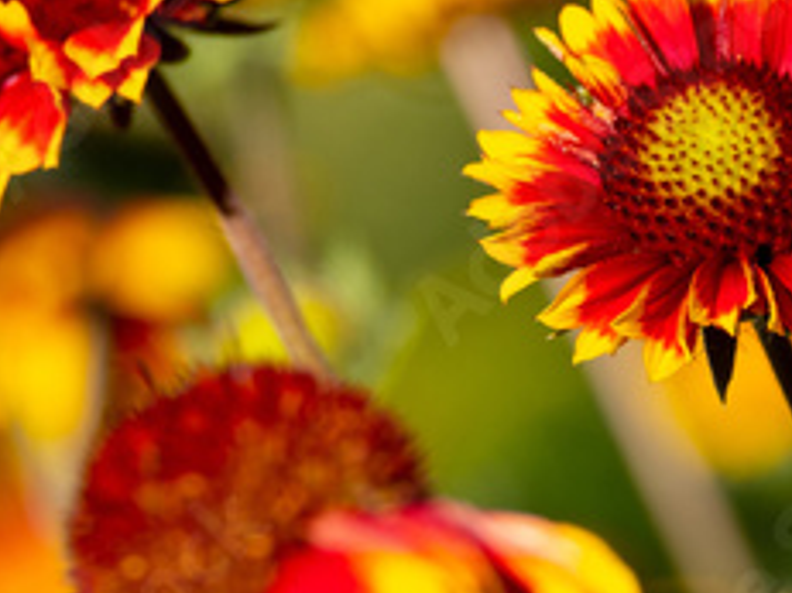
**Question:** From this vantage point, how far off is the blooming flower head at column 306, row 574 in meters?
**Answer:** About 0.323 m

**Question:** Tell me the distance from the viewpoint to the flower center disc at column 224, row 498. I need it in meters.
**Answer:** About 0.325 m

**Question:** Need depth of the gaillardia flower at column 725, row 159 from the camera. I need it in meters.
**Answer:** About 0.342 m

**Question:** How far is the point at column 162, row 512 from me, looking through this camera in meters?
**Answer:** About 0.326 m

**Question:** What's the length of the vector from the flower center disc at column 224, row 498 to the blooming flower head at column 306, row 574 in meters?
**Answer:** About 0.011 m

